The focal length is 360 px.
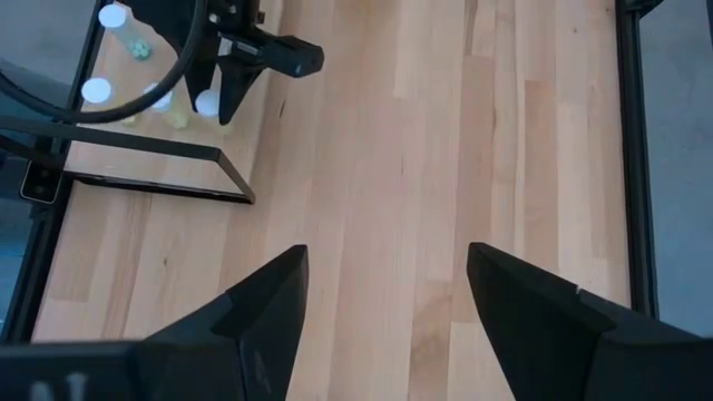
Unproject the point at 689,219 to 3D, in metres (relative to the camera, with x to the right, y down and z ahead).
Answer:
(1.369, 0.087, 1.467)

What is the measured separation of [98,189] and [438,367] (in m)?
0.464

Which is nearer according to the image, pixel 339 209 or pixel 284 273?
pixel 284 273

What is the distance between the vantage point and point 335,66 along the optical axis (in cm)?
49.6

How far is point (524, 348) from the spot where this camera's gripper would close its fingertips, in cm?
4.3

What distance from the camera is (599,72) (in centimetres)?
53.5

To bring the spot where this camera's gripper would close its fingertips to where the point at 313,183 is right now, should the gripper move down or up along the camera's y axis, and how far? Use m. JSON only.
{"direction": "up", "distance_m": 0.038}

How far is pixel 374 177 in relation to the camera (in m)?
0.471

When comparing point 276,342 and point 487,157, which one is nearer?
point 276,342

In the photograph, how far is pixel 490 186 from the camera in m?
0.484

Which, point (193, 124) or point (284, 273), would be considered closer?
point (284, 273)

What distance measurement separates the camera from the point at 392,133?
485 millimetres

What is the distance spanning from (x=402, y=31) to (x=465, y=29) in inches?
3.71

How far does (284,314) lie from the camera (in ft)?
0.260

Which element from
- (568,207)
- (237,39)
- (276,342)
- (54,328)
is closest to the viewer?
(276,342)

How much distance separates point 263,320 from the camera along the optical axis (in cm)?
6.6

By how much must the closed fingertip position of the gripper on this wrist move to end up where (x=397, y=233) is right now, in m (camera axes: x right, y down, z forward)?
(0.042, 0.025, 0.351)

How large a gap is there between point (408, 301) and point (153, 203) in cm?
33.4

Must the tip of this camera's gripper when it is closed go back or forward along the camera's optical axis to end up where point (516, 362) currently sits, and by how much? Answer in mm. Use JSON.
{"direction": "back", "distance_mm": 27}

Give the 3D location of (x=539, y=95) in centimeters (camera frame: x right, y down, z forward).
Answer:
(26.5, -15.0, 51.8)

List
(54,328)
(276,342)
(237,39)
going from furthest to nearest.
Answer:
(54,328), (237,39), (276,342)

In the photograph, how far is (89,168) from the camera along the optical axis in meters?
0.391

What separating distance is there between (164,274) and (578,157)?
0.565m

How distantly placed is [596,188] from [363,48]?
379 mm

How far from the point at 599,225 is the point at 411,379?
0.326m

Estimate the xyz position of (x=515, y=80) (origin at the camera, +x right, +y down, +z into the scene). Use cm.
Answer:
(23.0, -17.1, 51.9)

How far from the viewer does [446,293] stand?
1.480 ft
